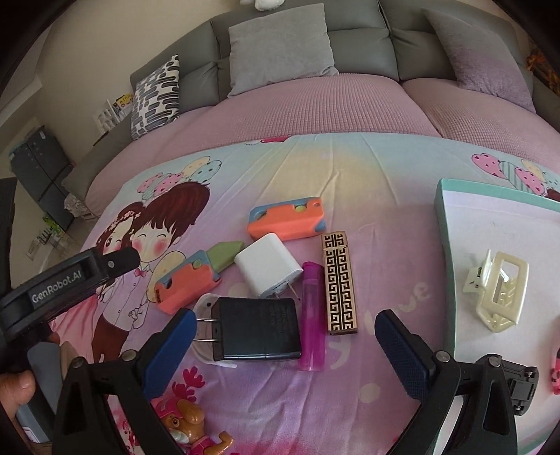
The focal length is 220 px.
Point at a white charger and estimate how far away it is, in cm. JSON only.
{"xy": [269, 269], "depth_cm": 16.0}
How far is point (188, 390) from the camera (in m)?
0.137
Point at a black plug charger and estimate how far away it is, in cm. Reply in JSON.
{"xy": [249, 329], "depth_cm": 11.8}
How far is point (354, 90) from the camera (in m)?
0.403
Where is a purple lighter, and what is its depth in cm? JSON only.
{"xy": [314, 310], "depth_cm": 14.3}
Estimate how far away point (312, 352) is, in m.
0.128
